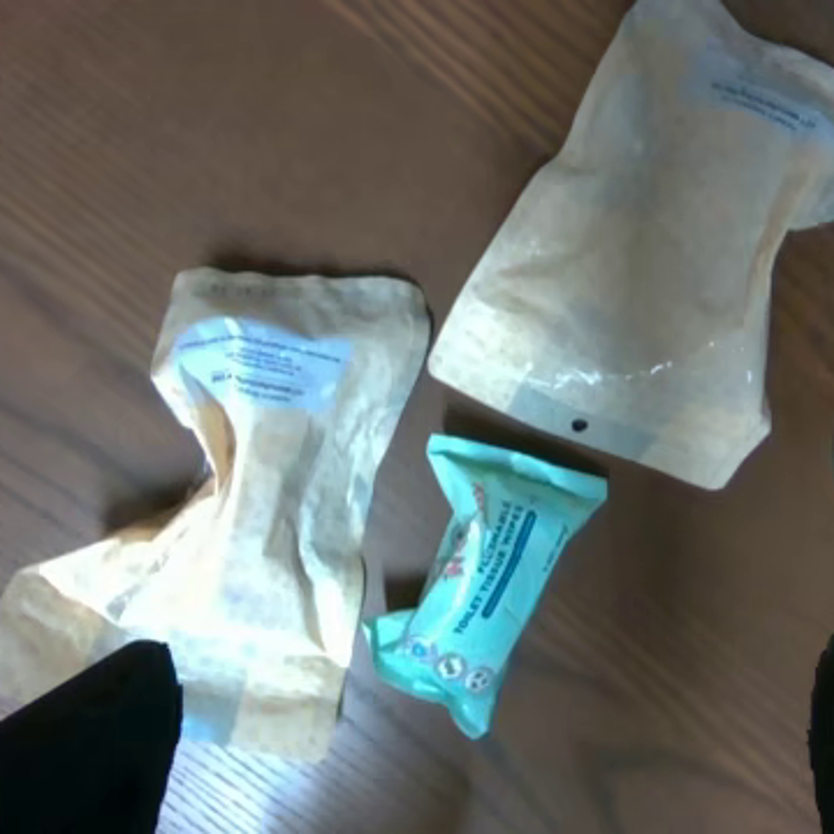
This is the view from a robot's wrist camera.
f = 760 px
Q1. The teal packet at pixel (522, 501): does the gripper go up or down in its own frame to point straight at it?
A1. Down.

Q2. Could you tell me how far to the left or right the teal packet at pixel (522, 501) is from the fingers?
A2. Right by 3.0 cm.

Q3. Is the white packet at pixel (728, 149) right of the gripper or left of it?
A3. Right.

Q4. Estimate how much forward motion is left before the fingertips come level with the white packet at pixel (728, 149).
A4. Approx. 26.5 cm.

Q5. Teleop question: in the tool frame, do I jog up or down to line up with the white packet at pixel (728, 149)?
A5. Up.

